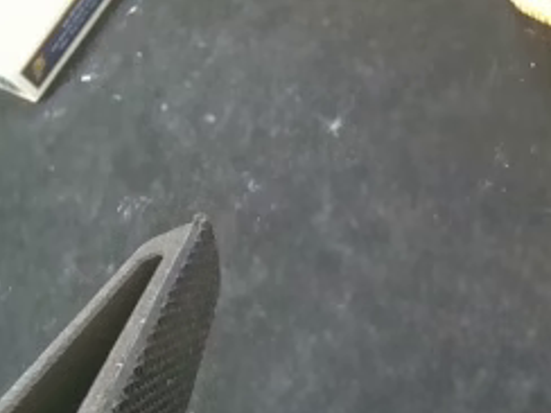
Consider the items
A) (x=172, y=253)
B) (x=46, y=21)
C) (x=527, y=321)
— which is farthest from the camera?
(x=46, y=21)

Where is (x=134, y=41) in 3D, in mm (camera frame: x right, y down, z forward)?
(-55, -67, 327)

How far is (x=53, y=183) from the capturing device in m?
0.306

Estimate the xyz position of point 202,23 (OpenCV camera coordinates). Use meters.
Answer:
(-0.027, -0.073, 0.318)

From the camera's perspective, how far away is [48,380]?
9.6 centimetres

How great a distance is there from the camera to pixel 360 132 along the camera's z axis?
26.5cm

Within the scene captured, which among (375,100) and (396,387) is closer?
(396,387)

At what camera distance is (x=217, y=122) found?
290 mm

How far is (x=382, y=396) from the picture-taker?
0.216 meters

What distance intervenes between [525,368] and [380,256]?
61mm

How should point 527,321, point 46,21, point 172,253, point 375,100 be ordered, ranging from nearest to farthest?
point 172,253 < point 527,321 < point 375,100 < point 46,21

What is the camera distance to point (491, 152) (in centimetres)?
24.1

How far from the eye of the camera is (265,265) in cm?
25.3

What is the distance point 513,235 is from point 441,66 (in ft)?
0.242

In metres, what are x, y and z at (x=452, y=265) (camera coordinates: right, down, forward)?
(0.056, 0.018, 0.227)

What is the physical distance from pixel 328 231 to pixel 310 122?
4.5 centimetres

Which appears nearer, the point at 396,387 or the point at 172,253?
the point at 172,253

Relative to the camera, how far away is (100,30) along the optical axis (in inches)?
13.27

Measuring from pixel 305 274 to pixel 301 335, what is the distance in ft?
0.070

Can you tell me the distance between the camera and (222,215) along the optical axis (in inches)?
10.62

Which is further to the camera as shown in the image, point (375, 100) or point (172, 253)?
point (375, 100)

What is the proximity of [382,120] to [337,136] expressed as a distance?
0.056 feet

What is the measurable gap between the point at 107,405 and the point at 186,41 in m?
0.243
